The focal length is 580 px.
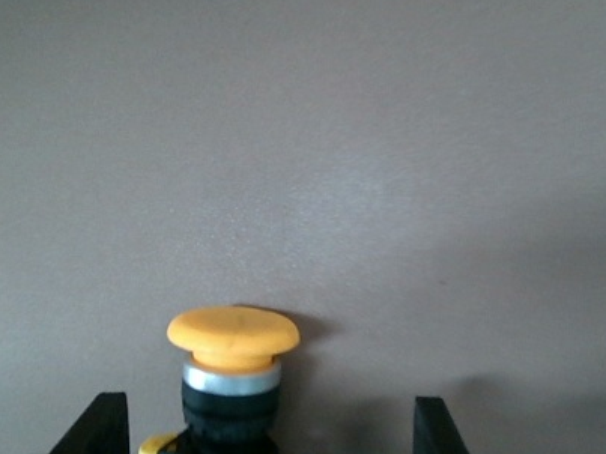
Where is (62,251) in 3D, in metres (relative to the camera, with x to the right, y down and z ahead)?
(-0.091, 0.009, 0.222)

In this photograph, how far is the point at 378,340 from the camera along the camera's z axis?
7.17 inches

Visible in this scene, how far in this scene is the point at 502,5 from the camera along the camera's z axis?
0.556ft

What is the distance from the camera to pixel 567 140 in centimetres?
16.4

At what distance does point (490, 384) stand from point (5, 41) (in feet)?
0.724

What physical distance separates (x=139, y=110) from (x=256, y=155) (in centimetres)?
5.0

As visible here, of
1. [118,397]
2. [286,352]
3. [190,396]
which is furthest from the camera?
[286,352]

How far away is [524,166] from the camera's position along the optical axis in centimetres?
16.8

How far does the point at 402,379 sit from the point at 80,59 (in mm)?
164

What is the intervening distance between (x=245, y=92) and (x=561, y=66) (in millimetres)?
100

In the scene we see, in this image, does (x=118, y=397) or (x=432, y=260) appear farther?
(x=432, y=260)

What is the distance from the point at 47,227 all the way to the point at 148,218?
1.79 inches

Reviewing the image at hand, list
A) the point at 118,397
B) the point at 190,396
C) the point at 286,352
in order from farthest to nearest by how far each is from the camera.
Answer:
1. the point at 286,352
2. the point at 190,396
3. the point at 118,397

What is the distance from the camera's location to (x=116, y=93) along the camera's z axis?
0.702 feet

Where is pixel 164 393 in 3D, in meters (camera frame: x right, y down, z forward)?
(-0.049, 0.058, 0.207)

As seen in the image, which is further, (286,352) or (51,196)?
(51,196)

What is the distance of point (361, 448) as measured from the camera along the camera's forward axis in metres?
0.184

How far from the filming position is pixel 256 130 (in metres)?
0.196

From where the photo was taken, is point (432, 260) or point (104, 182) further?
point (104, 182)

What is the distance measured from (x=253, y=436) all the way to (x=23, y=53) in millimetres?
171

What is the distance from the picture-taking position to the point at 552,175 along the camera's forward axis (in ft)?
0.541

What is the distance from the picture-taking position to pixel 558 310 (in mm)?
165

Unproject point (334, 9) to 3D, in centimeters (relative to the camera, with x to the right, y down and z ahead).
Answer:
(1.0, -7.1, 18.7)
